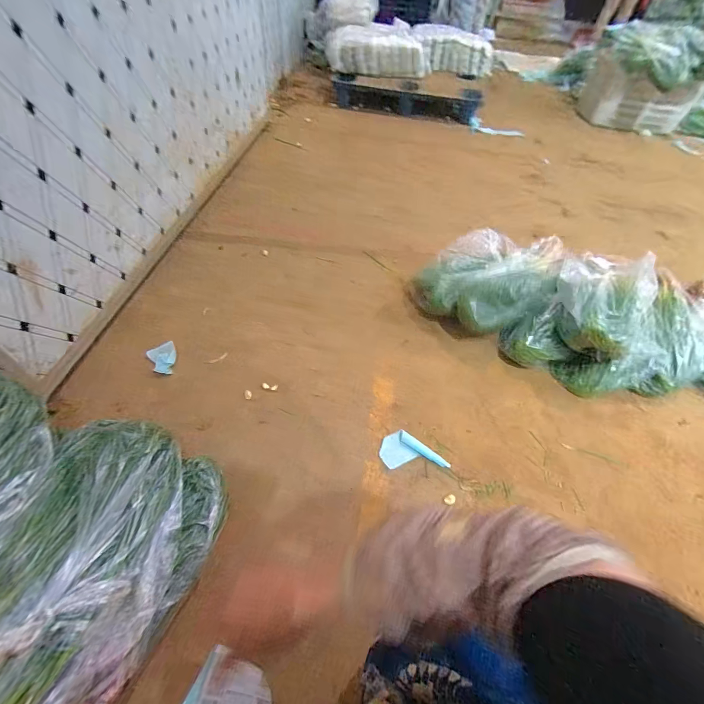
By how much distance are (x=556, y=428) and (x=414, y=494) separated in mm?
427

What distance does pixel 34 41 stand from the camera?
62.2 cm

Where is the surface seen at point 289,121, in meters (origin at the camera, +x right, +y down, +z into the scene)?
(-0.364, -1.339, 1.987)

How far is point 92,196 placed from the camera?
805 millimetres

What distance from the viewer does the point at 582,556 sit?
0.220 m

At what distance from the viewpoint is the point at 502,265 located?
1002 millimetres

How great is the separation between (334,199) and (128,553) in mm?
1419

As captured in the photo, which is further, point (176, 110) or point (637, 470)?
point (176, 110)

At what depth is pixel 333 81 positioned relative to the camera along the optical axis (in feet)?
6.884

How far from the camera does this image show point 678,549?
0.695 metres

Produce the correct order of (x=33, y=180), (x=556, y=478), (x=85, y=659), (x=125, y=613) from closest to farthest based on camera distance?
(x=85, y=659) < (x=125, y=613) < (x=33, y=180) < (x=556, y=478)

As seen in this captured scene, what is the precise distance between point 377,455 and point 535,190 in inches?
63.11

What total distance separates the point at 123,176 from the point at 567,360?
129.3cm

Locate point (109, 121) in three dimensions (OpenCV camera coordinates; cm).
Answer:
(-58.0, -55.0, 81.6)

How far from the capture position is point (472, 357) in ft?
3.168

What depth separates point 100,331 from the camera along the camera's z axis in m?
0.882

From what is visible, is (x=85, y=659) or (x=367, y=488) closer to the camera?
(x=85, y=659)

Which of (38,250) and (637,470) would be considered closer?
(38,250)

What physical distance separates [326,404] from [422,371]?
281 millimetres

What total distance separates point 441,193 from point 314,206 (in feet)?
2.106

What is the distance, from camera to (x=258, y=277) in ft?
3.732

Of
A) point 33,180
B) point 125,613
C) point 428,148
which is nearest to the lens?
point 125,613

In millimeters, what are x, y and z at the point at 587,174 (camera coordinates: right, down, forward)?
(1339, -1009, 1947)
